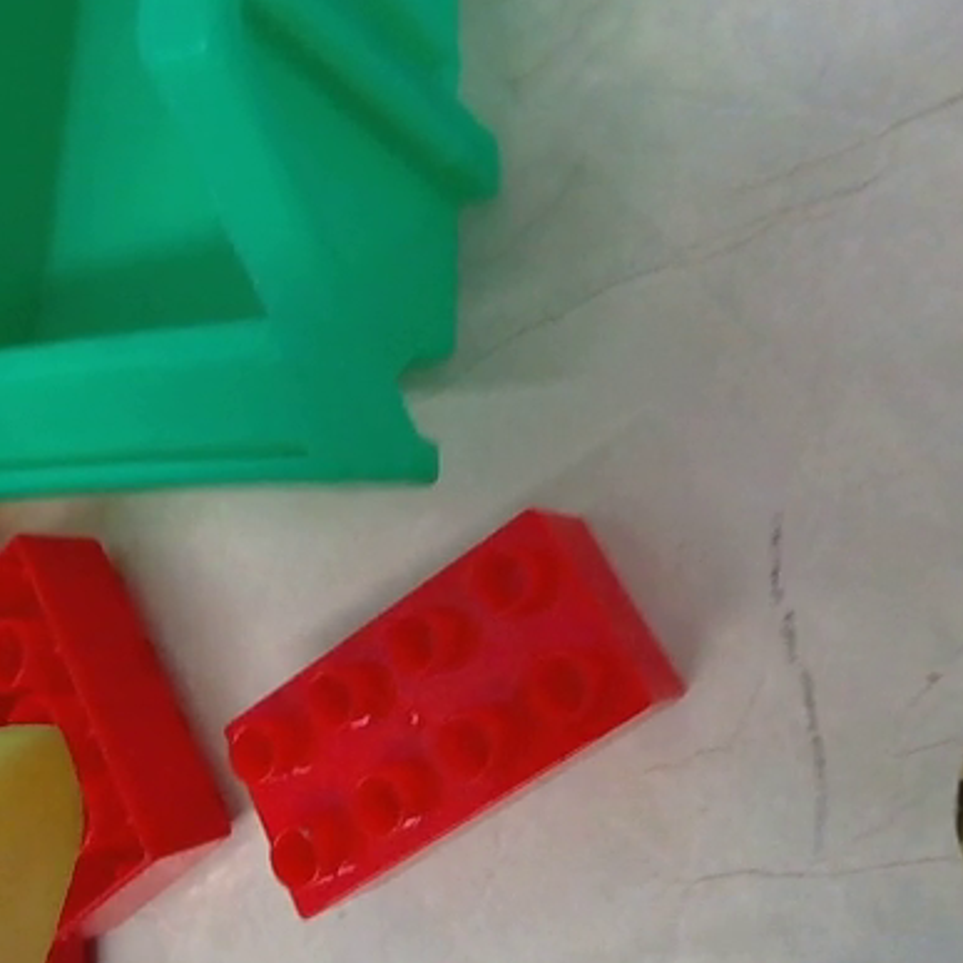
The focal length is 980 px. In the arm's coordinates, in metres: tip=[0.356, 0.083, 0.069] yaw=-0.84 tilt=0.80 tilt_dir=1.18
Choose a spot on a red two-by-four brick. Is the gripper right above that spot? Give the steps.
Red two-by-four brick: at (456, 710)
Spot straight below the gripper: (662, 733)
Error right in the picture ≈ -0.026 m
Error up in the picture ≈ 0.004 m
Picture right, in the arm's axes = (cos(yaw), sin(yaw)) = (cos(-0.84), sin(-0.84)) = (0.667, -0.745)
Picture up, in the arm's axes = (-sin(yaw), cos(yaw)) = (0.745, 0.667)
Move = error right × picture right + error up × picture up = -0.026 × (0.667, -0.745) + 0.004 × (0.745, 0.667) = (-0.014, 0.022) m
New position = tip + move = (0.356, 0.083) + (-0.014, 0.022) = (0.342, 0.105) m
Length of the move = √((-0.014)² + 0.022²) = 0.026 m
Lined up (within 0.02 m)? 0.026 ≥ 0.02, so no
